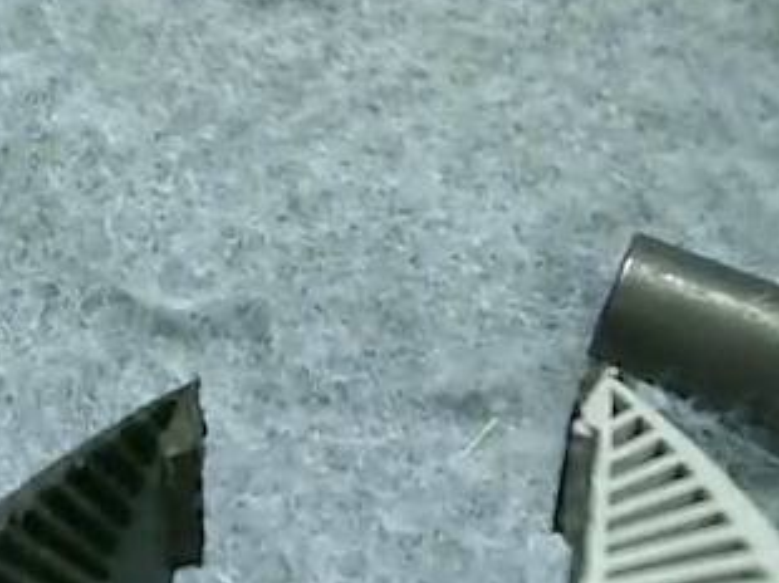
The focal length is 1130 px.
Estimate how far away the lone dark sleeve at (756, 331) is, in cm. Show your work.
Actual span ≈ 1.7 cm
Edge pixels: (727, 412), (775, 282)
Span in pixels = sqrt((775 - 727)^2 + (412 - 282)^2) = 139 px
Distance from the camera = focal length * actual span / span in pixels = 1130 * 1.7 / 139 = 13.8 cm
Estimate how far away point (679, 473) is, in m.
0.11
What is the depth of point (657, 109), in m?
0.17
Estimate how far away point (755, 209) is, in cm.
15.8
